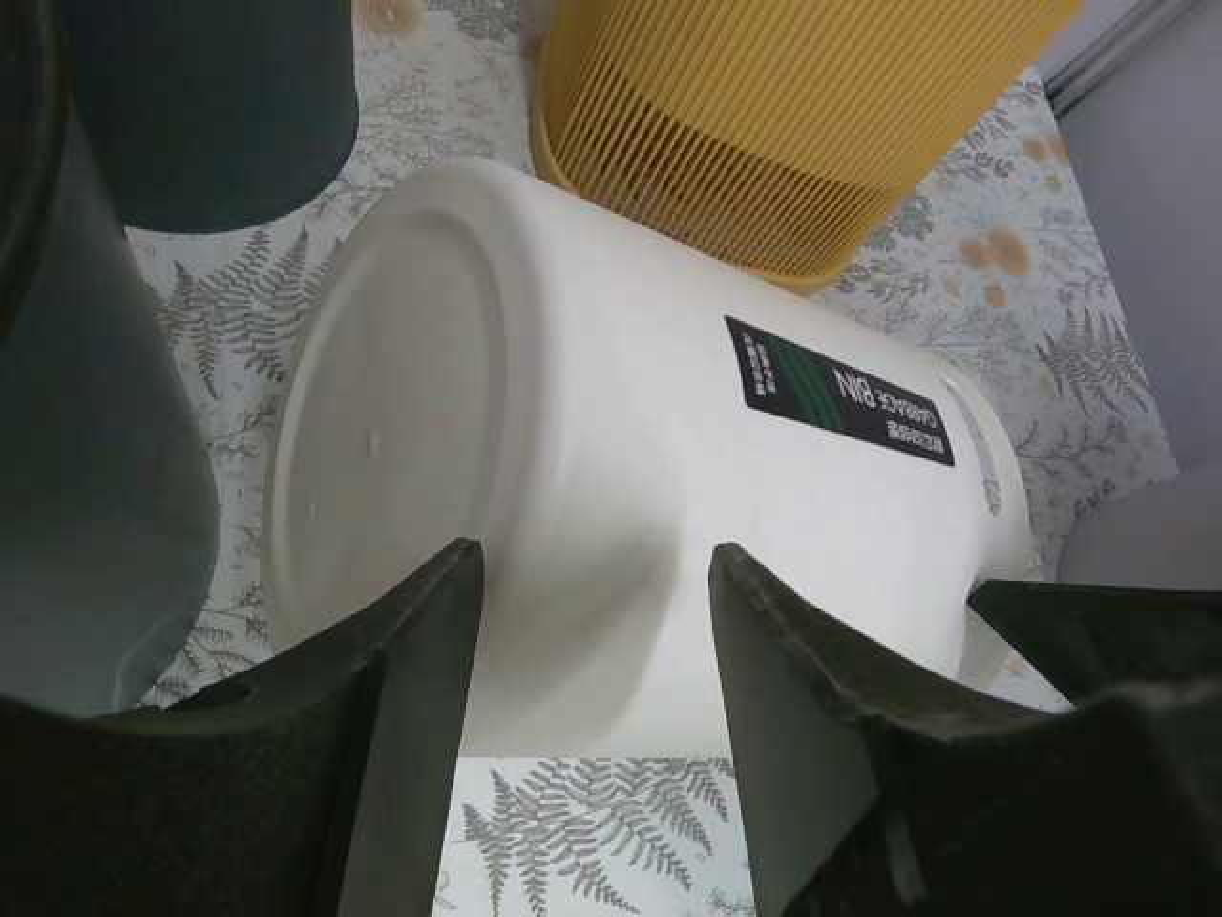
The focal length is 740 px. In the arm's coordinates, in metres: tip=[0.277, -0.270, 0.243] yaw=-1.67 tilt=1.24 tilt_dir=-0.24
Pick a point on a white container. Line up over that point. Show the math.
White container: at (520, 381)
Going straight down, the gripper lands at: (588, 566)
Offset right in the picture ≈ -0.018 m
Offset up in the picture ≈ 0.035 m
Picture right, in the arm's axes = (cos(yaw), sin(yaw)) = (cos(-1.67), sin(-1.67)) = (-0.099, -0.995)
Picture up, in the arm's axes = (-sin(yaw), cos(yaw)) = (0.995, -0.099)
Move = offset right · picture right + offset up · picture up = -0.018 · (-0.099, -0.995) + 0.035 · (0.995, -0.099) = (0.037, 0.014) m
New position = tip + move = (0.277, -0.270) + (0.037, 0.014) = (0.314, -0.256) m
Distance to move = √(0.037² + 0.014²) = 0.040 m
Lined up before the move (within 0.02 m)? 0.040 ≥ 0.02, so no
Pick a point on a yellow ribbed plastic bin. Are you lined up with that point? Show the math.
Yellow ribbed plastic bin: at (760, 132)
Going straight down, the gripper lands at: (588, 566)
Offset right in the picture ≈ 0.133 m
Offset up in the picture ≈ 0.258 m
Picture right, in the arm's axes = (cos(yaw), sin(yaw)) = (cos(-1.67), sin(-1.67)) = (-0.099, -0.995)
Picture up, in the arm's axes = (-sin(yaw), cos(yaw)) = (0.995, -0.099)
Move = offset right · picture right + offset up · picture up = 0.133 · (-0.099, -0.995) + 0.258 · (0.995, -0.099) = (0.244, -0.158) m
New position = tip + move = (0.277, -0.270) + (0.244, -0.158) = (0.521, -0.428) m
Distance to move = √(0.244² + (-0.158)²) = 0.291 m
Lined up (within 0.02 m)? 0.291 ≥ 0.02, so no
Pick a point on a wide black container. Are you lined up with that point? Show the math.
Wide black container: at (218, 104)
Going straight down, the gripper lands at: (588, 566)
Offset right in the picture ≈ -0.118 m
Offset up in the picture ≈ 0.226 m
Picture right, in the arm's axes = (cos(yaw), sin(yaw)) = (cos(-1.67), sin(-1.67)) = (-0.099, -0.995)
Picture up, in the arm's axes = (-sin(yaw), cos(yaw)) = (0.995, -0.099)
Move = offset right · picture right + offset up · picture up = -0.118 · (-0.099, -0.995) + 0.226 · (0.995, -0.099) = (0.237, 0.095) m
New position = tip + move = (0.277, -0.270) + (0.237, 0.095) = (0.514, -0.175) m
Distance to move = √(0.237² + 0.095²) = 0.255 m
Lined up (within 0.02 m)? 0.255 ≥ 0.02, so no
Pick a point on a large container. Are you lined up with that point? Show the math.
Large container: at (111, 583)
Going straight down, the gripper lands at: (588, 566)
Offset right in the picture ≈ -0.109 m
Offset up in the picture ≈ 0.009 m (measured parallel to the ground, though from here the point appears below the landing spot)
Picture right, in the arm's axes = (cos(yaw), sin(yaw)) = (cos(-1.67), sin(-1.67)) = (-0.099, -0.995)
Picture up, in the arm's axes = (-sin(yaw), cos(yaw)) = (0.995, -0.099)
Move = offset right · picture right + offset up · picture up = -0.109 · (-0.099, -0.995) + 0.009 · (0.995, -0.099) = (0.020, 0.108) m
New position = tip + move = (0.277, -0.270) + (0.020, 0.108) = (0.297, -0.162) m
Distance to move = √(0.020² + 0.108²) = 0.110 m
Lined up (within 0.02 m)? 0.110 ≥ 0.02, so no
